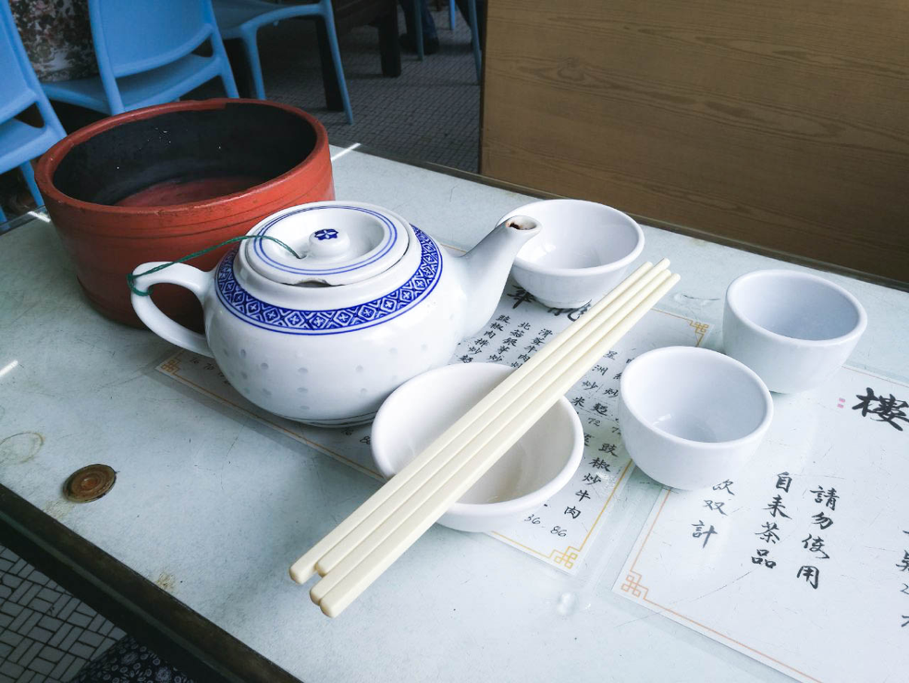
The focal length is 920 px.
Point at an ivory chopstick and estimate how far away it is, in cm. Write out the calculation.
Location: (457, 431)
Endpoints: (290, 575), (665, 259)
Size in the image = √((665 − 290)² + (575 − 259)²) = 490 px
Physical size ≈ 23.1 cm
Depth = focal length × physical size / size in the image = 920 × 23.1 / 490 = 43.4 cm
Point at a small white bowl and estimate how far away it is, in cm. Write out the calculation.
Location: (507, 474)
Endpoints: (383, 404), (568, 481)
Size in the image = √((568 − 383)² + (481 − 404)²) = 200 px
Physical size ≈ 10.3 cm
Depth = focal length × physical size / size in the image = 920 × 10.3 / 200 = 47.4 cm
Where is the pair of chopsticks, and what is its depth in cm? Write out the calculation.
Location: (471, 447)
Endpoints: (310, 594), (668, 264)
Size in the image = √((668 − 310)² + (594 − 264)²) = 487 px
Physical size ≈ 22.7 cm
Depth = focal length × physical size / size in the image = 920 × 22.7 / 487 = 42.9 cm
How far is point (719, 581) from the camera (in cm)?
43.2
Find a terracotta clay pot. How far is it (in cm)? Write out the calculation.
Location: (177, 190)
Endpoints: (60, 235), (324, 132)
Size in the image = √((324 − 60)² + (235 − 132)²) = 283 px
Physical size ≈ 18.1 cm
Depth = focal length × physical size / size in the image = 920 × 18.1 / 283 = 58.8 cm
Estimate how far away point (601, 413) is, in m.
0.52
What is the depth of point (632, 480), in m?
0.48
